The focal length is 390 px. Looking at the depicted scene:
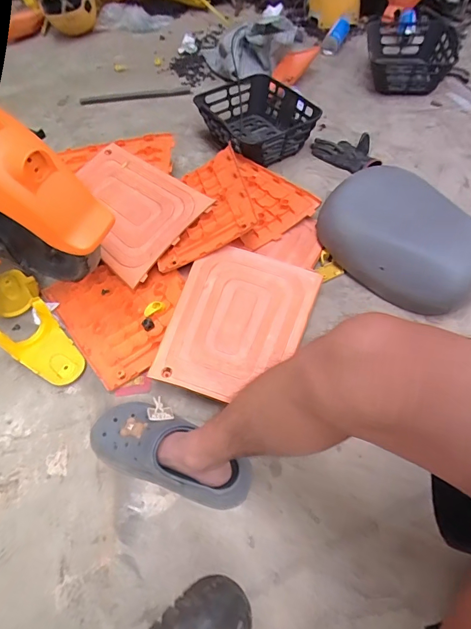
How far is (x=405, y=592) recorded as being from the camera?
1.788 feet

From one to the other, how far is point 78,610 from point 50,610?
40 mm

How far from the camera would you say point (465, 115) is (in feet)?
4.077

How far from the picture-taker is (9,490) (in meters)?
0.649

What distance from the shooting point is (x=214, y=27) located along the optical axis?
5.251 feet

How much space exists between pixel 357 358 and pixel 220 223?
23.69 inches

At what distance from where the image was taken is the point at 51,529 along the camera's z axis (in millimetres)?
614

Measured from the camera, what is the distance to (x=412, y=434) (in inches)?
11.49

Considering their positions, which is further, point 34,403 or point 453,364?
point 34,403

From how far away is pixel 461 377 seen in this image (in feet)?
0.953

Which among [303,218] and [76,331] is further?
[303,218]

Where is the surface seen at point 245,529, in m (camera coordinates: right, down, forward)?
(0.015, 0.326, 0.600)

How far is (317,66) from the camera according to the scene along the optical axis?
4.544ft

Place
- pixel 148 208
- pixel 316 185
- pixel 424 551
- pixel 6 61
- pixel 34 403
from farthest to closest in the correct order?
pixel 6 61 > pixel 316 185 > pixel 148 208 > pixel 34 403 > pixel 424 551

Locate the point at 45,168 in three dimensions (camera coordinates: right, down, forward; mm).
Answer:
(-293, -223, 592)

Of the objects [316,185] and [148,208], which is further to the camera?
[316,185]

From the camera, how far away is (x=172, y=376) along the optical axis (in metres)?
0.686

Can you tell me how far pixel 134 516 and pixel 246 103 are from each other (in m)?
1.145

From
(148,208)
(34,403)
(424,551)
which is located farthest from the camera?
(148,208)

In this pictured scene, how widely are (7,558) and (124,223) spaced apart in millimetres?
640

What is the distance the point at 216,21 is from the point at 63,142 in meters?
0.887

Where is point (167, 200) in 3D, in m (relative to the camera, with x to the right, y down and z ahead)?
(-0.155, -0.256, 0.871)

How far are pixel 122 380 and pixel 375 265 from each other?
55.1 centimetres
